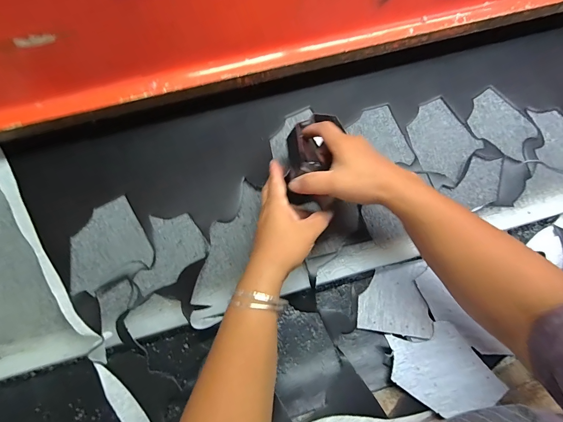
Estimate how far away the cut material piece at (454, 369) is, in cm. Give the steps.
Edges: (385, 334), (456, 415)
Physical size ≈ 13.3 cm
Size in pixels = √((456 - 385)² + (415 - 334)²) = 108 px
Focal length ≈ 310 px
Depth = focal length · physical size / size in pixels = 310 · 13.3 / 108 = 38.2 cm
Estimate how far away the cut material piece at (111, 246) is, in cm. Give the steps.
Edges: (70, 291), (152, 249)
Physical size ≈ 12.5 cm
Size in pixels = √((152 - 70)² + (291 - 249)²) = 92 px
Depth = focal length · physical size / size in pixels = 310 · 12.5 / 92 = 42.1 cm
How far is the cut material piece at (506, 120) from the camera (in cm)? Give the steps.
Edges: (469, 116), (524, 160)
Physical size ≈ 11.5 cm
Size in pixels = √((524 - 469)² + (160 - 116)²) = 70 px
Depth = focal length · physical size / size in pixels = 310 · 11.5 / 70 = 50.9 cm
